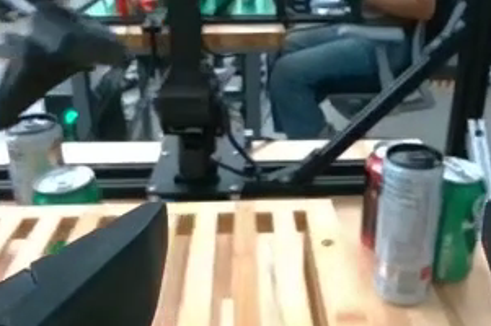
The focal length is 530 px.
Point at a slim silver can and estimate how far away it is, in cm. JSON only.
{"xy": [35, 136], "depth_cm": 55.5}
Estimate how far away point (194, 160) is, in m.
0.72
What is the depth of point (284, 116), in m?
1.90
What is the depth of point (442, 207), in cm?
53.1
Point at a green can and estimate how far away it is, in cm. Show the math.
Pixel: (462, 173)
Endpoints: (455, 280), (466, 160)
Span in the image = √((466 - 455)² + (280 - 160)²) = 121 px
True span ≈ 12.8 cm
Depth = focal length × true span / span in the image = 530 × 12.8 / 121 = 56.1 cm
